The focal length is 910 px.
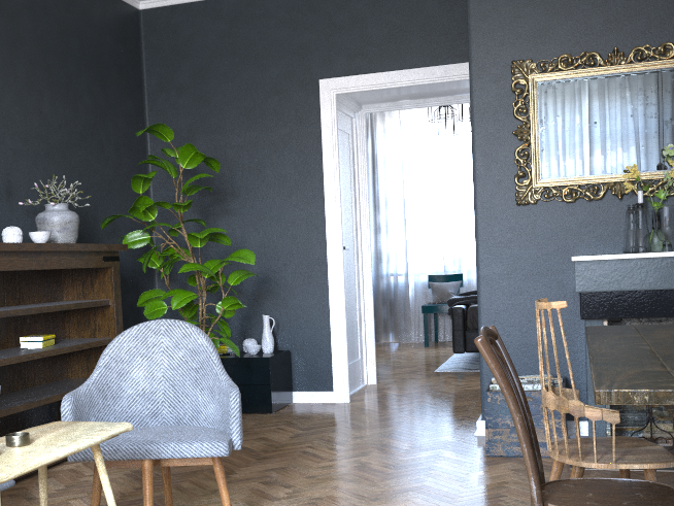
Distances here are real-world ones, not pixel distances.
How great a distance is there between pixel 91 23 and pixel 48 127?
98cm

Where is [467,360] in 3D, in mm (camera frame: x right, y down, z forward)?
(1242, 1028, 8799)

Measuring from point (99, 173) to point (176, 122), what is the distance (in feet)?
2.97

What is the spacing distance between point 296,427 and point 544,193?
6.58ft

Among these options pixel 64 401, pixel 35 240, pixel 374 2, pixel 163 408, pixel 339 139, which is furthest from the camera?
pixel 339 139

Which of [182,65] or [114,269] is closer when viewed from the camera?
[114,269]

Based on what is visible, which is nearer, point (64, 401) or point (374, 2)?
point (64, 401)

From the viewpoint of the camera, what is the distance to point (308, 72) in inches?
258

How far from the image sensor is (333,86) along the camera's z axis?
646 cm

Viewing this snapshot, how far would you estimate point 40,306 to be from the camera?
4.66 metres

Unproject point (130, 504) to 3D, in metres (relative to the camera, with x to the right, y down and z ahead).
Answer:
(-0.89, 1.08, 3.82)

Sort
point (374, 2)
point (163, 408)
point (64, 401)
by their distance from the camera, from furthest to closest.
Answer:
point (374, 2), point (163, 408), point (64, 401)

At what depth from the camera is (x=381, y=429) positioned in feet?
17.7

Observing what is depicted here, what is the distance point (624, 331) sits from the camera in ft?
10.1

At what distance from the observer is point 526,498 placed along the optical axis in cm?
373

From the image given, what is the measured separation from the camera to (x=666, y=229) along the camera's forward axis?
468 cm

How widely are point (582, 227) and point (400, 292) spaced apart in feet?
20.0

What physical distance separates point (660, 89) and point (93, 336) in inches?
135

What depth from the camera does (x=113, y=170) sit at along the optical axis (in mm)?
6310

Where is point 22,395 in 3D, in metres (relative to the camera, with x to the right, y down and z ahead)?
(-1.69, 0.76, 4.76)

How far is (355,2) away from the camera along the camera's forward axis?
21.2ft

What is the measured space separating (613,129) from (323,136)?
2.19 meters

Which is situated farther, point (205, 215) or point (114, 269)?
point (205, 215)
